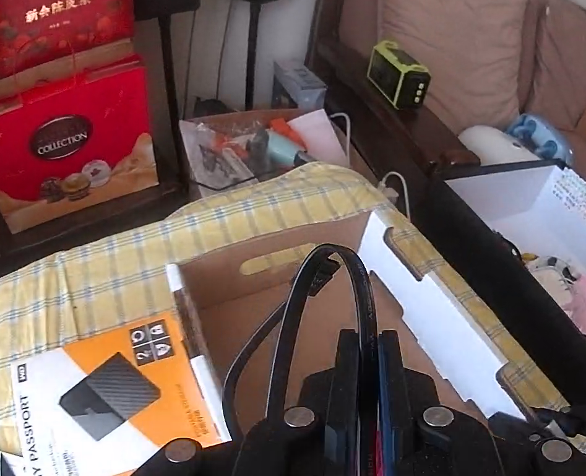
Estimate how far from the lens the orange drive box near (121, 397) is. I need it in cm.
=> Its depth is about 21.7 cm.
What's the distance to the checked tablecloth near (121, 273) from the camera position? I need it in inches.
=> Somewhere near 13.3 in.
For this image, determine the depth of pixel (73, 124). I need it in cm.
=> Somewhere near 53.8 cm.
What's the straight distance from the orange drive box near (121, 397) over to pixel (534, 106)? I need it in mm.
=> About 1437 mm, straight-line.
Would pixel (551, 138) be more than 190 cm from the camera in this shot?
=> nope
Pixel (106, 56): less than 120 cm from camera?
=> yep
